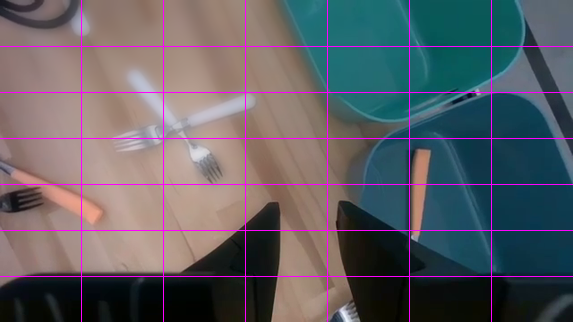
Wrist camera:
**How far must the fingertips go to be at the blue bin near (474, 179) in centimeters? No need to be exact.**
35cm in a straight line.

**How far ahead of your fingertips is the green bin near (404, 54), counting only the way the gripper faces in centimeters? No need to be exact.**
31cm.

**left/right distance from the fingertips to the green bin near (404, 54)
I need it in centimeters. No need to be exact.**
Around 14cm to the right.

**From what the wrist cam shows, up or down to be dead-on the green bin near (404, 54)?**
Looks like up.

